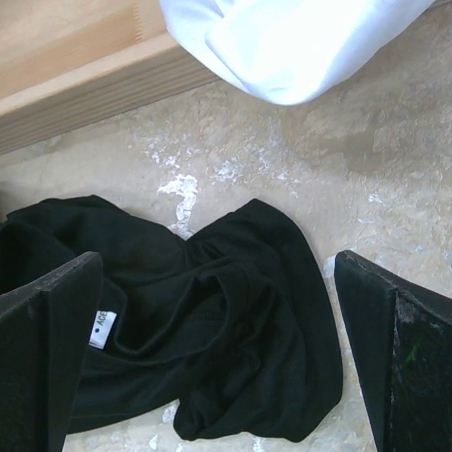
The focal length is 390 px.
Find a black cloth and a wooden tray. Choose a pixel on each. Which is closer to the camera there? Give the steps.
Black cloth: at (224, 329), depth ~ 21.6 cm
Wooden tray: at (41, 54), depth ~ 37.7 cm
Depths: 21.6 < 37.7
Closer to the camera: black cloth
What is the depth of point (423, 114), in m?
0.248
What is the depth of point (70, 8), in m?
0.373
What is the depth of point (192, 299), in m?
0.233
